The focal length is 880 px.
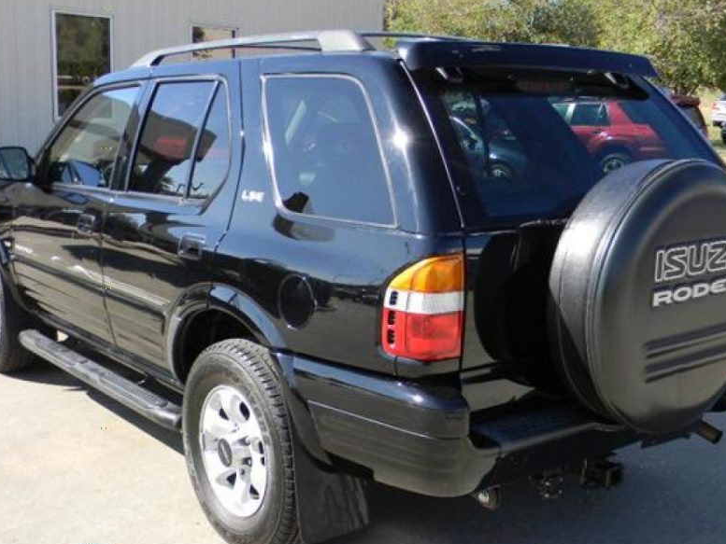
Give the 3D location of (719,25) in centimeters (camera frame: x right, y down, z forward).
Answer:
(863, -596, 2157)

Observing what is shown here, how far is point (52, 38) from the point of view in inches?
563

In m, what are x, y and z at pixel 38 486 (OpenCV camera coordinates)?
(-1.45, 0.96, 3.94)

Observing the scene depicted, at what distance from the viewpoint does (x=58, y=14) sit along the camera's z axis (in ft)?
47.0

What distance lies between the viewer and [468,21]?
23.9 m

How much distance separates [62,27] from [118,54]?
1011 mm

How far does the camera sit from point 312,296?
2940mm

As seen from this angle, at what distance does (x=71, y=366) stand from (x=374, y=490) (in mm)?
1667

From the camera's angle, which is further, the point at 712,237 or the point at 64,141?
the point at 64,141

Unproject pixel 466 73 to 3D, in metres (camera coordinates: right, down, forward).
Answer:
(0.35, -0.68, 3.03)

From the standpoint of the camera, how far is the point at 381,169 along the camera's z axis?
288 centimetres

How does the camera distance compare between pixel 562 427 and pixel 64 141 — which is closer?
pixel 562 427

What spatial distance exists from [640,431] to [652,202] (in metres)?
0.77

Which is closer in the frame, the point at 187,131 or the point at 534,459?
the point at 534,459

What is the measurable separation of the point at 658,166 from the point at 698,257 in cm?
31

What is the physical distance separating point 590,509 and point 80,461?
7.81 ft

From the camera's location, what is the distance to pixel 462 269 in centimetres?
271

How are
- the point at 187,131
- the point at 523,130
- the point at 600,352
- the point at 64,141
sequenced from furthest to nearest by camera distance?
the point at 64,141 → the point at 187,131 → the point at 523,130 → the point at 600,352

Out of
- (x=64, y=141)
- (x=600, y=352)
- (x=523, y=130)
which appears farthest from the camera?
(x=64, y=141)

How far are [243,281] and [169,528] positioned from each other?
1146 mm

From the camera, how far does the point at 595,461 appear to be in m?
3.14

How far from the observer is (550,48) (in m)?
3.28

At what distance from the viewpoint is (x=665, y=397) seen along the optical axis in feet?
9.38
